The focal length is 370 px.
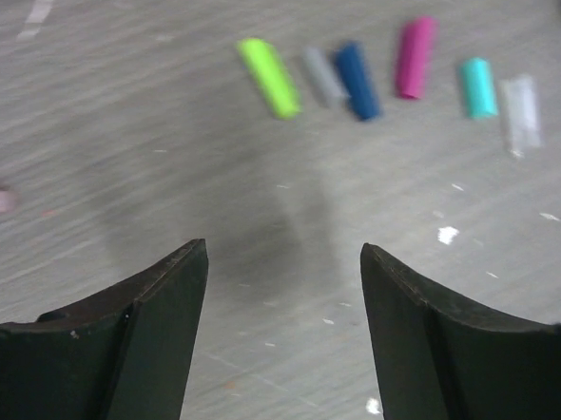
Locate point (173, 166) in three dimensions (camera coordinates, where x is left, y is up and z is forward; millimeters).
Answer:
(55, 22, 192)

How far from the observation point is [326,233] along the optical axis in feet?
0.662

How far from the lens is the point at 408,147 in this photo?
203 millimetres

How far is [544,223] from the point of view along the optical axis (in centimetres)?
21.3

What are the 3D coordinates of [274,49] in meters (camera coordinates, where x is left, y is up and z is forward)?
(0.003, 0.084, 0.194)

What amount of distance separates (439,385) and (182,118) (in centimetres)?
16.6

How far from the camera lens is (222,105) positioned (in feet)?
0.633

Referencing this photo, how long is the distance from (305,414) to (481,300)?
0.120m

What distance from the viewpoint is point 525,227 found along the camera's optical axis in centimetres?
21.2

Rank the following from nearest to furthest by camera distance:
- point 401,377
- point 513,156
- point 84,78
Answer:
point 401,377 < point 84,78 < point 513,156

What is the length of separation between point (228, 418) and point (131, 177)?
14.0 cm

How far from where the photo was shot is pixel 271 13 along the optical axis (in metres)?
0.192

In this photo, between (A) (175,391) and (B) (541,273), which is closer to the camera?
(A) (175,391)

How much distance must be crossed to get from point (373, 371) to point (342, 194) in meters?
0.102

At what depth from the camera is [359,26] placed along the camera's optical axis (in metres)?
0.197

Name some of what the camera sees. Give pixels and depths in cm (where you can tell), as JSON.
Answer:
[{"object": "lime green cap", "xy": [270, 76], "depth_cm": 18.4}, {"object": "clear cap", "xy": [521, 111]}]

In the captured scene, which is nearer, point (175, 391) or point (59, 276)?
point (175, 391)

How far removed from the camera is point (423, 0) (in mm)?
199
